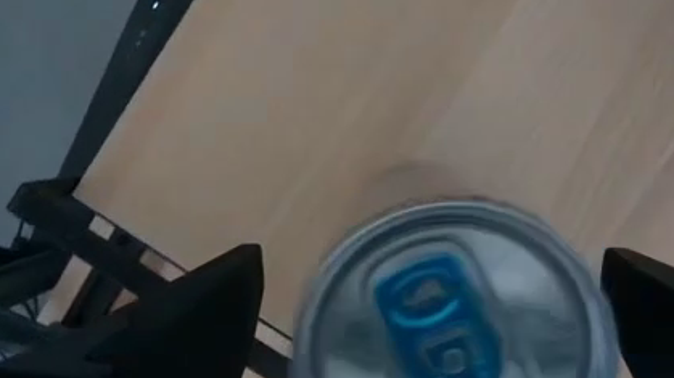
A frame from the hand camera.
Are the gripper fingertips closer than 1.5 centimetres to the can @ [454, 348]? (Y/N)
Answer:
N.
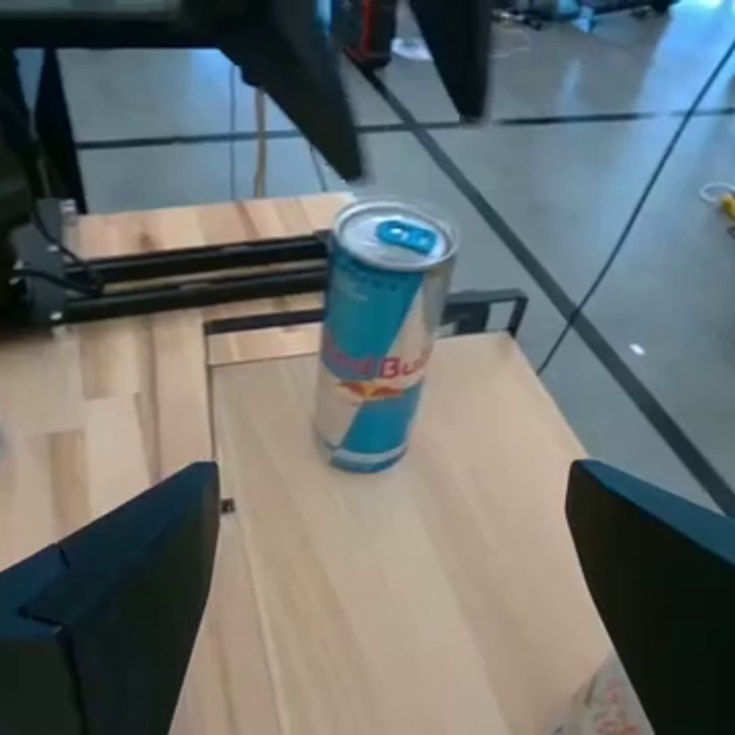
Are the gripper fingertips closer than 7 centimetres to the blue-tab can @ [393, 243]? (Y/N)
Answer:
N.
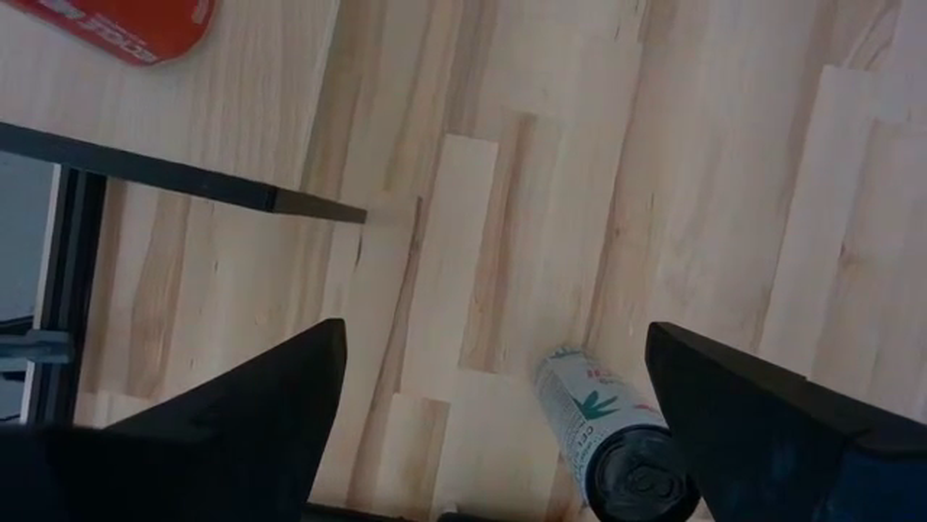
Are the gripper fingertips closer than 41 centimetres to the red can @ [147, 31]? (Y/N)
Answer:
Y.
